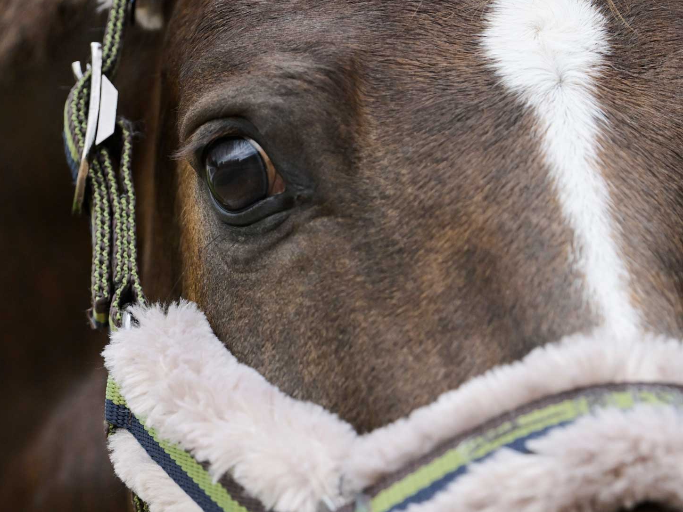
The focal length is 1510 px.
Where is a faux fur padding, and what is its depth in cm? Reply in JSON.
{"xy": [226, 410], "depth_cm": 65.0}
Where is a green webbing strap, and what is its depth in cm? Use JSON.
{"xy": [107, 175], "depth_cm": 77.1}
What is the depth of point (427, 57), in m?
0.652
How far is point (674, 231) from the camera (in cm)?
62.8
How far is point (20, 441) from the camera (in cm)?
102.4
